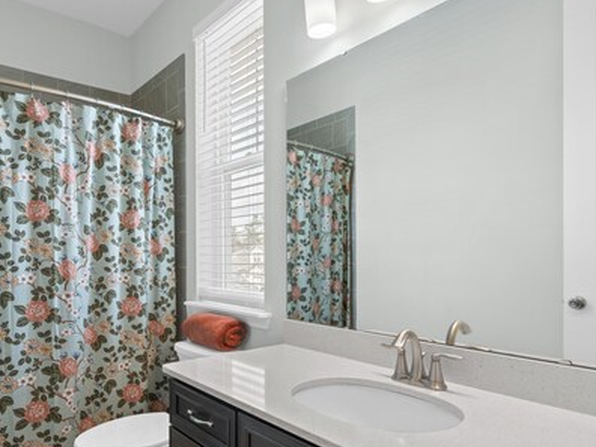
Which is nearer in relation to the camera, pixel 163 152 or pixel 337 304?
pixel 337 304

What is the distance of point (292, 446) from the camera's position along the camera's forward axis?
0.91m

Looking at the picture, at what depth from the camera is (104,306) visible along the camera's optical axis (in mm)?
2105

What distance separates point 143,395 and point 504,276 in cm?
190

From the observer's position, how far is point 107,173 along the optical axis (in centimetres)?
217

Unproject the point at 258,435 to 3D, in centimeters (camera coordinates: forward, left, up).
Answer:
(100, 10, -51)

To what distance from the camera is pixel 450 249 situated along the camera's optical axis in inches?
50.0

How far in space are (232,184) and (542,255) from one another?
138cm

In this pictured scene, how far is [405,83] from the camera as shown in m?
1.40

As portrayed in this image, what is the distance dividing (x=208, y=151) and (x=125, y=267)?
762 mm

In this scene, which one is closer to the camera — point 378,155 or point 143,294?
point 378,155

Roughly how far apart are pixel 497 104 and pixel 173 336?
194 centimetres

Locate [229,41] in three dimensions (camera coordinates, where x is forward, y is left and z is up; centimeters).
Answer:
(216, 35, 89)

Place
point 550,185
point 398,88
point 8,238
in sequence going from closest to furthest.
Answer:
point 550,185
point 398,88
point 8,238

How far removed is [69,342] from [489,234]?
1.85 meters

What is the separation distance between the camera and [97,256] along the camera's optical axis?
209 centimetres

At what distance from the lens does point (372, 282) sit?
1.46 m

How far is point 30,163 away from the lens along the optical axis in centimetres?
190

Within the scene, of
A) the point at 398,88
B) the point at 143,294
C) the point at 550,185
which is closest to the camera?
the point at 550,185

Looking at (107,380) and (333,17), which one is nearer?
(333,17)

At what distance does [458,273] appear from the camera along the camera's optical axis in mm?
1245

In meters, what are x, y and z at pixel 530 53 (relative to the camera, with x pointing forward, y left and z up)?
(1.15, -0.54, 0.40)

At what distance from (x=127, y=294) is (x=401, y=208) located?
4.99ft
